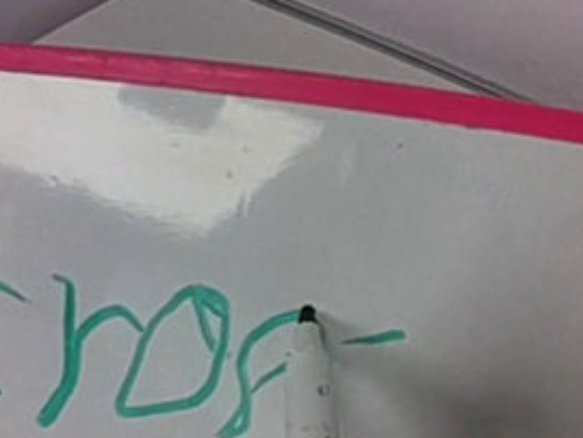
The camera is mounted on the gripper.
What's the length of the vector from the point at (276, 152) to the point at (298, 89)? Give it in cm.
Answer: 1
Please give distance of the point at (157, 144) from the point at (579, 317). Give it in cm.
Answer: 8
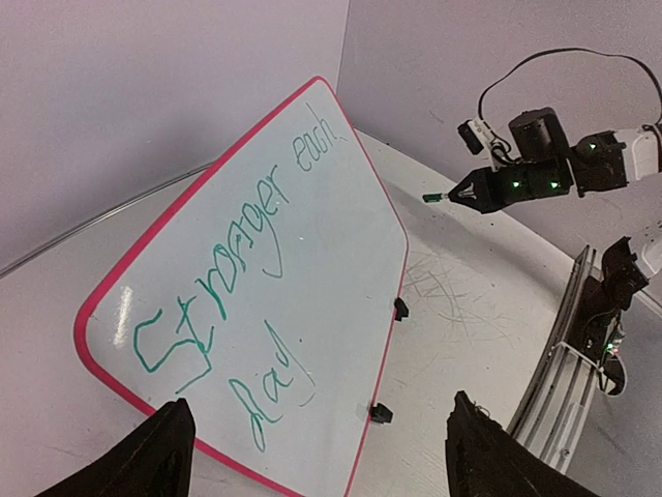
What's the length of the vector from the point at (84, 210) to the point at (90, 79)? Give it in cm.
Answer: 25
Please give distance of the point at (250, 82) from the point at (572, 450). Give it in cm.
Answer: 87
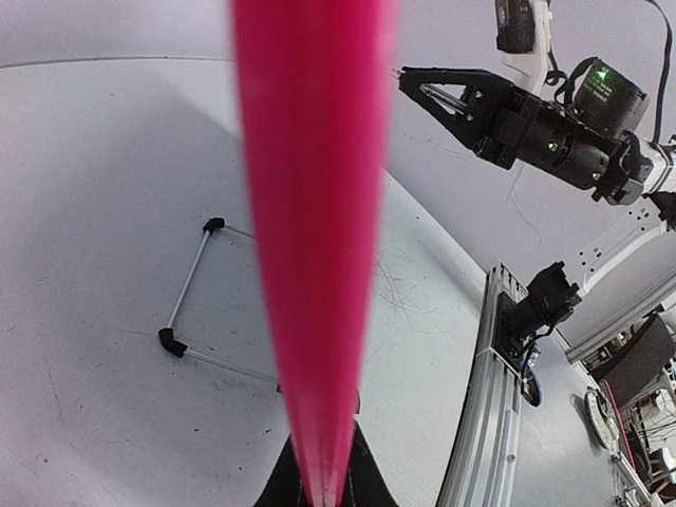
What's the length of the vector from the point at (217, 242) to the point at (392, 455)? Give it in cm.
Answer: 27
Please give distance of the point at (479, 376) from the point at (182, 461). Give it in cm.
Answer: 40
